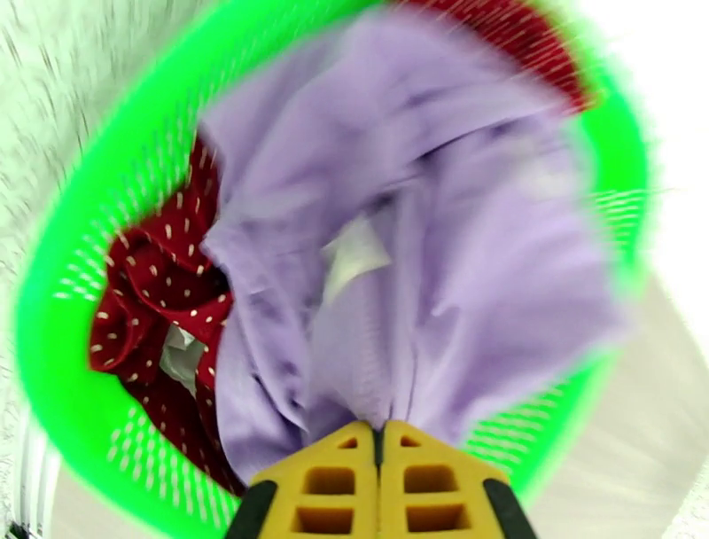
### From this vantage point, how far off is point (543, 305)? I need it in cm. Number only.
16.5

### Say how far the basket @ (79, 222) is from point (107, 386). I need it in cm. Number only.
8.8

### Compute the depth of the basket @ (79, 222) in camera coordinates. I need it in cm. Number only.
11.5

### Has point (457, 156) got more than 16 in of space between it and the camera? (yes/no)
no

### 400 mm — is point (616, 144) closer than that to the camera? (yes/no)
yes

